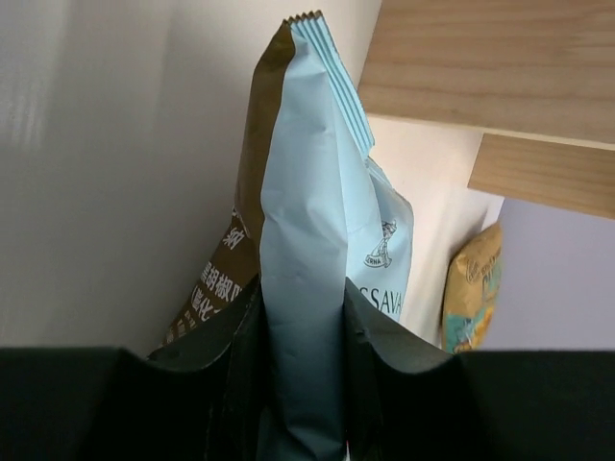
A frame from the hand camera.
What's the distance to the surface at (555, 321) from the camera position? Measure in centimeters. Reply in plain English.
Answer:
Roughly 86.5 cm from the viewpoint.
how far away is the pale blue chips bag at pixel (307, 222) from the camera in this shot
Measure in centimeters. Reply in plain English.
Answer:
10.4 cm or so.
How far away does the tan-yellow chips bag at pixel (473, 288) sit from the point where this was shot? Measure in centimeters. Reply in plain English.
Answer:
Approximately 64.4 cm.
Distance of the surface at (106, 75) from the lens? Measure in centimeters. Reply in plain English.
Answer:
14.7 cm, roughly.
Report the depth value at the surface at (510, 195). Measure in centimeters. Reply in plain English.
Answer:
Close to 56.3 cm.
